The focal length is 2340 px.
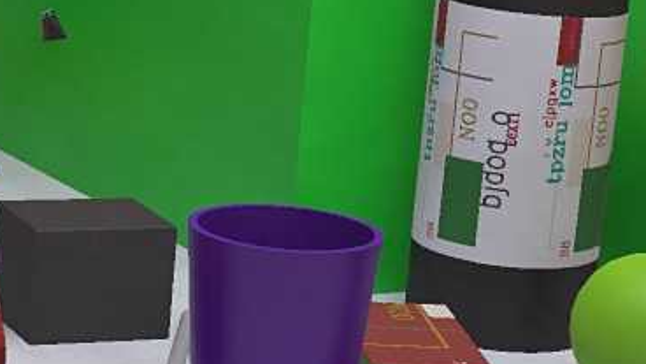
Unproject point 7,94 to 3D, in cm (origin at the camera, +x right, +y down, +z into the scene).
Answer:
(-18.7, -5.2, 138.0)

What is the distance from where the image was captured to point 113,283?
1021 millimetres

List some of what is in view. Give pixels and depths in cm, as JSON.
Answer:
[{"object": "pen", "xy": [176, 361], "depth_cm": 98.2}]

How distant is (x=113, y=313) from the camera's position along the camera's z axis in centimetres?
102.4

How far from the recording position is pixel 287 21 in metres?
1.109

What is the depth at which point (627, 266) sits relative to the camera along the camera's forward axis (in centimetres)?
99.2

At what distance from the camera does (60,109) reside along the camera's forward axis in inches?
51.99

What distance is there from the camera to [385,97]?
3.688 ft

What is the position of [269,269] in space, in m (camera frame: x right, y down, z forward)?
(-0.018, 0.029, 0.774)

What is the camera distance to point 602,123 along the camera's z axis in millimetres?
1066

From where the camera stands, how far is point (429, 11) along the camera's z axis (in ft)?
3.695
